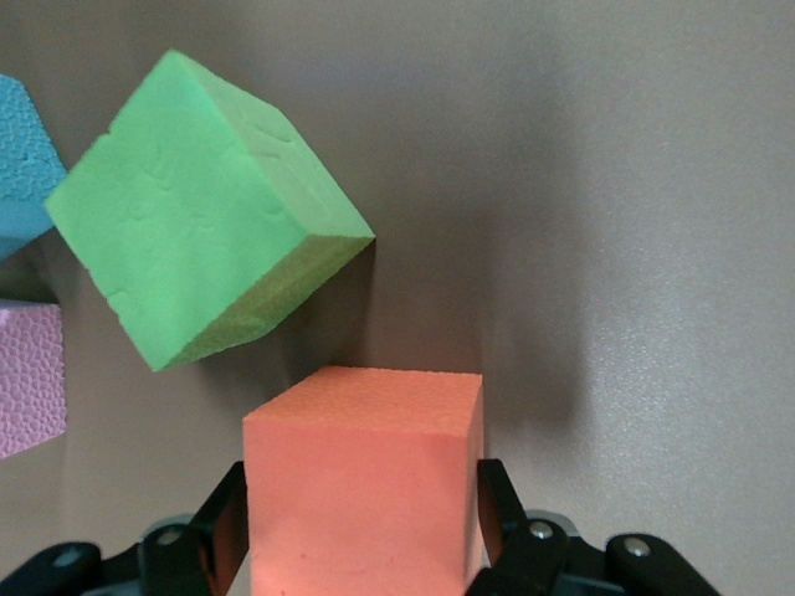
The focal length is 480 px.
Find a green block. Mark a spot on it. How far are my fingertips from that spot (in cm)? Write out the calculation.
Where the fingertips would meet: at (368, 474), depth ≈ 16.4 cm
Green block: at (200, 211), depth ≈ 11.9 cm
Ahead = object depth − fingertip depth = 11.9 − 16.4 = -4.5 cm
Right of the fingertips ≈ -3.9 cm
Down from the fingertips ≈ -8.2 cm
Distance = √(ahead² + right² + down²) = √((-4.5)² + (-3.9)² + (-8.2)²) = 10.1 cm
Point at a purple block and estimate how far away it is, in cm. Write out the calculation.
Pixel: (31, 340)
Opposite edges: (32, 303), (32, 446)
Apparent size = 446 − 303 = 143 px
Actual size ≈ 6.0 cm
Distance = focal length × actual size ÷ apparent size = 480 × 6.0 ÷ 143 = 20.1 cm
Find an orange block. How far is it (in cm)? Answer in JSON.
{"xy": [363, 456], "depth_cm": 11.7}
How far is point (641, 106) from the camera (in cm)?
14.6
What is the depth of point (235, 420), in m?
0.191
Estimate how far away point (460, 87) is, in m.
0.158
